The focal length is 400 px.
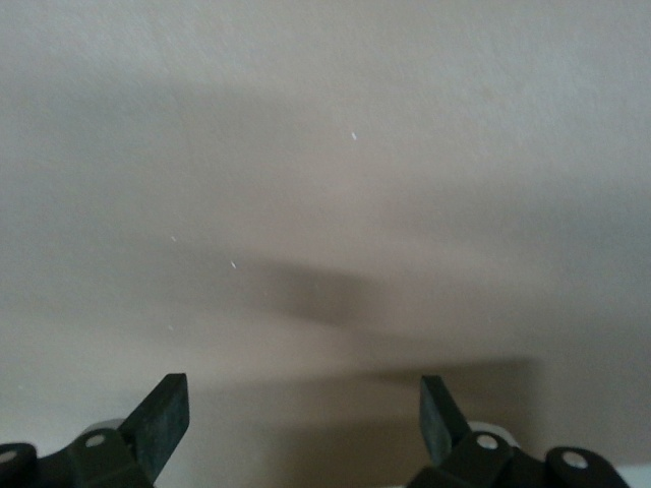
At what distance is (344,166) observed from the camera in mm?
197

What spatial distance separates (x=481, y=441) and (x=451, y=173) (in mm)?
128

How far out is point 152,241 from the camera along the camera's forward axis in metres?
0.218

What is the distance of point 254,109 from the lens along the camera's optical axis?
19.1 centimetres

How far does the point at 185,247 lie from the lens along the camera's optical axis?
21.7 cm

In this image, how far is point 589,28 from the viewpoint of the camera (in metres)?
0.170

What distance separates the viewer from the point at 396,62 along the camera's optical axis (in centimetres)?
18.0

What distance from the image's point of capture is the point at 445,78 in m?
0.181

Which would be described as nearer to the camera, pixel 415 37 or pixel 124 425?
pixel 124 425

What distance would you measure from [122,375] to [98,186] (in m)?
0.122

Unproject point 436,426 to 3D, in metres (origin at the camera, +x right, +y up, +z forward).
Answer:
(0.035, -0.057, 0.125)

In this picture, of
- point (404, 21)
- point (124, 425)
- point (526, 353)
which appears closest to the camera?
point (124, 425)

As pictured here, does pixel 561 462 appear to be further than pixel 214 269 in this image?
No

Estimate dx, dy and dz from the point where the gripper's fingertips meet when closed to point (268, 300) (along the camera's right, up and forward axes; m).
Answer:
(-0.024, 0.033, 0.061)

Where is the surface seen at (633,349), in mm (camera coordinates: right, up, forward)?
(172, -57, 221)

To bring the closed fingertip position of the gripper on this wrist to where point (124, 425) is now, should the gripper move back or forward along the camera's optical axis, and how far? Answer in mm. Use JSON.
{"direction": "back", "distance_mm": 47}

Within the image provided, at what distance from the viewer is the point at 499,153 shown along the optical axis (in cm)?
19.0

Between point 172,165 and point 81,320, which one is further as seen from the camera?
point 81,320

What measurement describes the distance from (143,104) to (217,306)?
0.374ft

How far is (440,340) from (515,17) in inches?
6.47

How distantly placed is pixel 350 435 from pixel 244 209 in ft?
0.526

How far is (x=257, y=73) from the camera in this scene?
18.5cm

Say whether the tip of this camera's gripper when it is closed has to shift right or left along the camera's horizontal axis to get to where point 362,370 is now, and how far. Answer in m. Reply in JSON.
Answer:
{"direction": "right", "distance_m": 0.031}

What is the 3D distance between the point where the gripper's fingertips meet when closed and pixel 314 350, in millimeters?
70

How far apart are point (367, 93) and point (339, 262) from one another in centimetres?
8.7

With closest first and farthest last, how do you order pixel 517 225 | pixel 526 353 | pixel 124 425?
pixel 124 425 < pixel 517 225 < pixel 526 353

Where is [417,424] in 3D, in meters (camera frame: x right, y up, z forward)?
(0.056, -0.111, 0.248)
